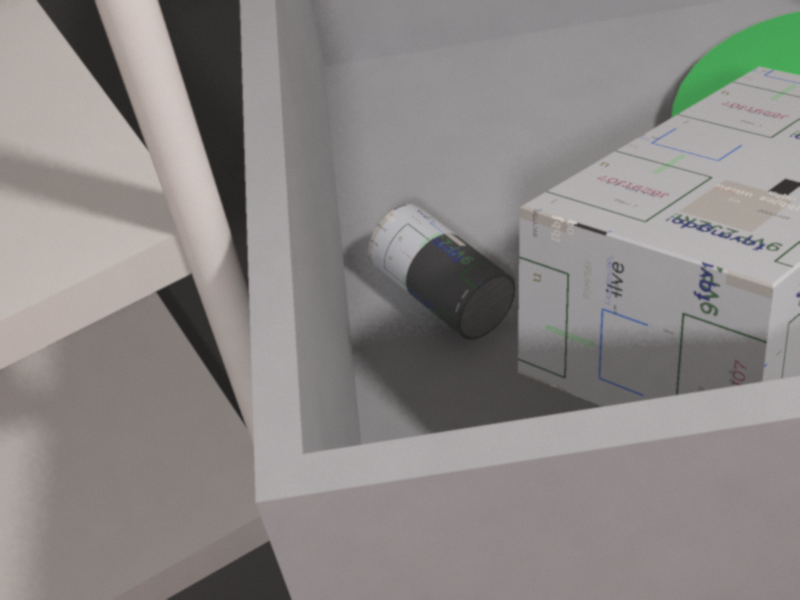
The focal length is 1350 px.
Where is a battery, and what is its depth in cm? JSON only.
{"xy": [442, 271], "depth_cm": 56.9}
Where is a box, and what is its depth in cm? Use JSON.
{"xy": [672, 255], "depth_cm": 41.9}
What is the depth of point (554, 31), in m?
0.717
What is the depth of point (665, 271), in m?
0.424
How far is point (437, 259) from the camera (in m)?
0.572
